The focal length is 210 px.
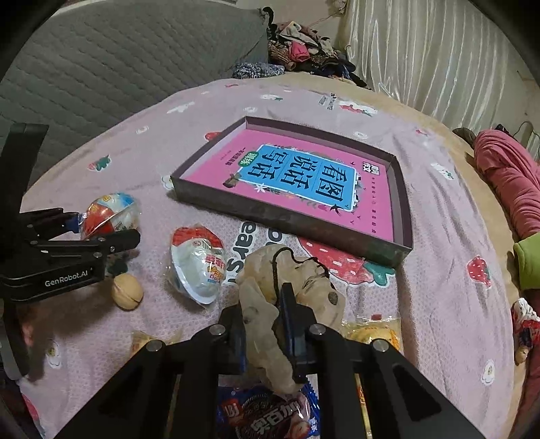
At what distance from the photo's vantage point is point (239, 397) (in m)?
0.100

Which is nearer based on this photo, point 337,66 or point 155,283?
point 155,283

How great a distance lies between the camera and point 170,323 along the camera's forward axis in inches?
5.93

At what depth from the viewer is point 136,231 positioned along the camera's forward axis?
17.0 cm

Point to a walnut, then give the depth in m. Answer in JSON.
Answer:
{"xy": [127, 291], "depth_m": 0.148}

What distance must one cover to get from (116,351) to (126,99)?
76.4 cm

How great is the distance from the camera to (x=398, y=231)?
22.6 centimetres

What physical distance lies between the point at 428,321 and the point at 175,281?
0.798ft

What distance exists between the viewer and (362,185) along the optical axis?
0.291 metres

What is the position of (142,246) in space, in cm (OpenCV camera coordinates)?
(-13.9, 1.1, 20.0)

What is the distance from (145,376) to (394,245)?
224mm

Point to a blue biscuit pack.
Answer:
[267,415]

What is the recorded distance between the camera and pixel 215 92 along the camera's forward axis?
22.29 inches

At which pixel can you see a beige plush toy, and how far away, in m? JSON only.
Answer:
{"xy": [316, 293], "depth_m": 0.117}

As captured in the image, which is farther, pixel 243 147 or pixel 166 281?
pixel 243 147

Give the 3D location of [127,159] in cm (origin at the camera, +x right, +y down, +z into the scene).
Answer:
(-26.5, -14.5, 30.7)

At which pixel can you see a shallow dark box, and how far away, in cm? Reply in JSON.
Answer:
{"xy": [402, 192], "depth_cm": 25.7}

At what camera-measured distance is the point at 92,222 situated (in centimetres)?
13.2

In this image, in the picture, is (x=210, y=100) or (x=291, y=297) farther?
(x=210, y=100)

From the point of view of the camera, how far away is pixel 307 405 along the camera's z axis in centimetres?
9.9

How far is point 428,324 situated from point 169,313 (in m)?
0.248
